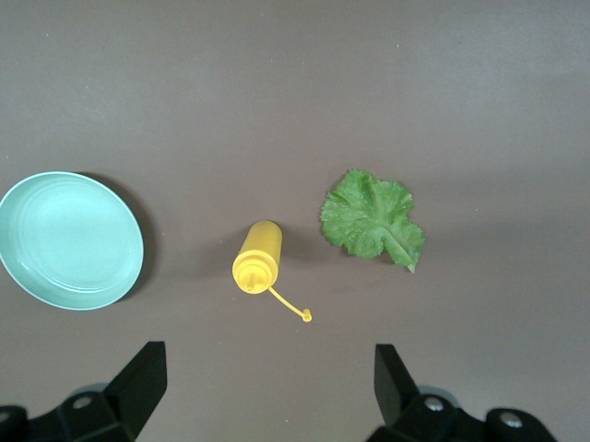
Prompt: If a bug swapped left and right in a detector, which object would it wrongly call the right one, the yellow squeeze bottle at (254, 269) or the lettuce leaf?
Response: the yellow squeeze bottle

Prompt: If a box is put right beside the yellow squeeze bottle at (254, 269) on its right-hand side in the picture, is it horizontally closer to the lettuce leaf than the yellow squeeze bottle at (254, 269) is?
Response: yes

